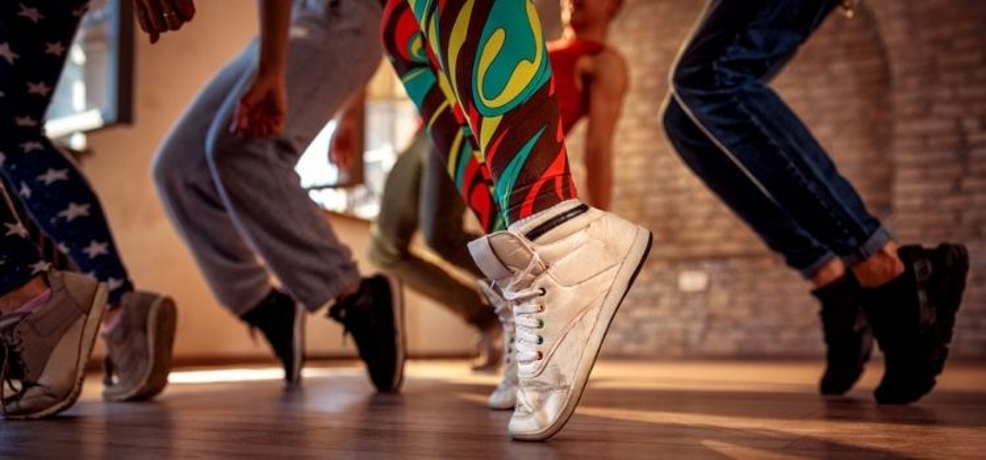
Between the white high-top sneaker @ (559, 302) and the white shoelace @ (526, 314), how far is it (m)? Return JSON.
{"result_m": 0.04}
Who's closer to the camera, the white shoelace @ (526, 314) or the black sneaker @ (916, 320)? Return JSON.
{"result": "white shoelace"}
In terms of depth, which comes first from the camera: pixel (17, 339) or the shoe sole @ (600, 333)? Return JSON.
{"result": "shoe sole @ (600, 333)"}
How far back is pixel (842, 217) relative to the white high-top sneaker @ (559, 302), as seen by the camera (m)? Return JSON.
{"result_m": 0.52}
What's the spatial distance between the shoe sole @ (600, 333) and pixel (842, 217) (m)? Return JSON.
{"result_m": 0.64}
In the actual world, the black sneaker @ (916, 320) is how far from pixel (535, 291) (m)? Return JSON.
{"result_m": 0.71}
Need the closer of pixel (535, 291) and pixel (41, 159) to the camera. Return JSON.
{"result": "pixel (535, 291)"}
From pixel (41, 159), how far is pixel (17, 339) (m)? Return JSON.
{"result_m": 0.35}
